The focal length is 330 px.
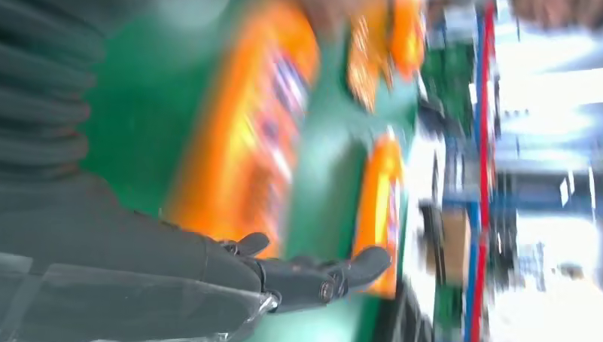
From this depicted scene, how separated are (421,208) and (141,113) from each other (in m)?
0.927

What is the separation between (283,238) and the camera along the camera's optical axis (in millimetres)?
402

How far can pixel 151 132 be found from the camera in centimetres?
25.0

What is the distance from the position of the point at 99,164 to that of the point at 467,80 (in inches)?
114.58

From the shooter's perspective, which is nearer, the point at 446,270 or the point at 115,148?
the point at 115,148

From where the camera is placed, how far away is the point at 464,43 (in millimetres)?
2641

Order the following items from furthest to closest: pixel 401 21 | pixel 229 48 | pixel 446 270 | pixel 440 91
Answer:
pixel 440 91 → pixel 446 270 → pixel 401 21 → pixel 229 48

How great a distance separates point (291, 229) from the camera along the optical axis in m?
0.417

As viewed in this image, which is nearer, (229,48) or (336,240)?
(229,48)

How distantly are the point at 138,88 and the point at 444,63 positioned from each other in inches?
114.10

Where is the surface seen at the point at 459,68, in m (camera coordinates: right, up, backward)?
(1.298, 0.842, -2.629)

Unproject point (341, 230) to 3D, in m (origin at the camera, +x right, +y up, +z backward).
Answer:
(0.067, -0.100, -0.538)

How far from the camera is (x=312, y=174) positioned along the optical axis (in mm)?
454

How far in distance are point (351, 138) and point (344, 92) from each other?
0.079 metres

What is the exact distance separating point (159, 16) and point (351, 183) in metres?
0.396

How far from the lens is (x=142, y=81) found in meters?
0.243

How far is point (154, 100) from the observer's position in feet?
0.826

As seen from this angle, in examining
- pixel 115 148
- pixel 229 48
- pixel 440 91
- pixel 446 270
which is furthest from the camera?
pixel 440 91

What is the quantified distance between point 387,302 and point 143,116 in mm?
646

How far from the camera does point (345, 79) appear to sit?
1.747 feet

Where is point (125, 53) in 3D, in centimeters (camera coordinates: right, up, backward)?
(-12.5, 8.3, -23.3)

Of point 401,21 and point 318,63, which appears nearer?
point 318,63

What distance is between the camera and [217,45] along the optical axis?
0.303m
